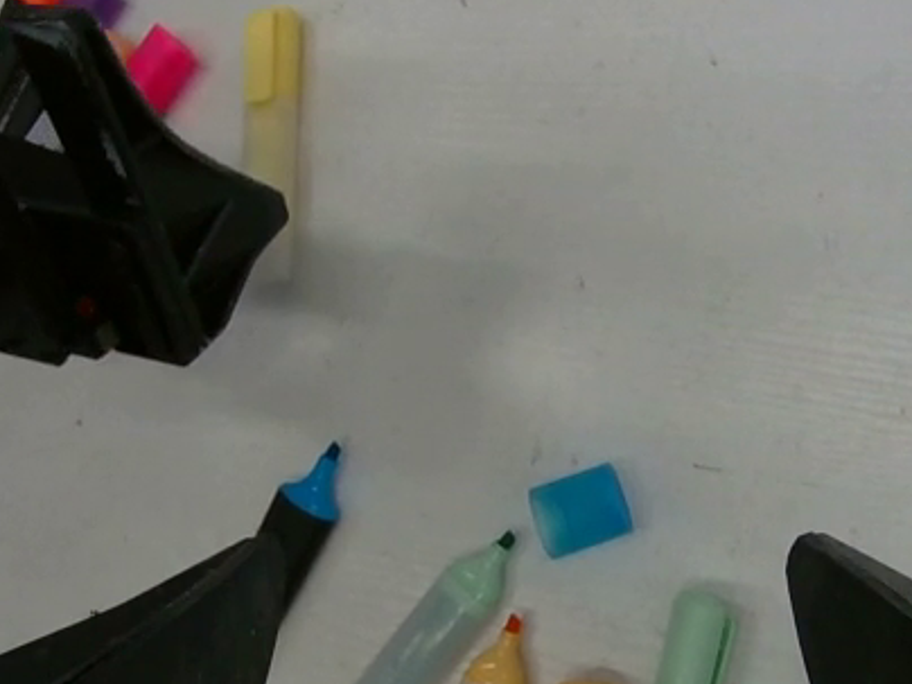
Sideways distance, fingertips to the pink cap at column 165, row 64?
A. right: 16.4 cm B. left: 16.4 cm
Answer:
B.
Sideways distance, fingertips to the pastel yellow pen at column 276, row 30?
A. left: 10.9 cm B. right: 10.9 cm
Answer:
A.
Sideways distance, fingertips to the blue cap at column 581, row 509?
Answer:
right: 1.5 cm
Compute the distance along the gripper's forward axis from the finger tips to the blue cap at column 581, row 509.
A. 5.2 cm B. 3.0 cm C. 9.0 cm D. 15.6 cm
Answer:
C.
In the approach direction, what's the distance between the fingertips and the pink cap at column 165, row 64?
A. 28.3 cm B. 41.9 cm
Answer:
A.
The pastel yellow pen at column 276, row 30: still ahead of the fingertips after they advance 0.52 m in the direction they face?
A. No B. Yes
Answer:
A.
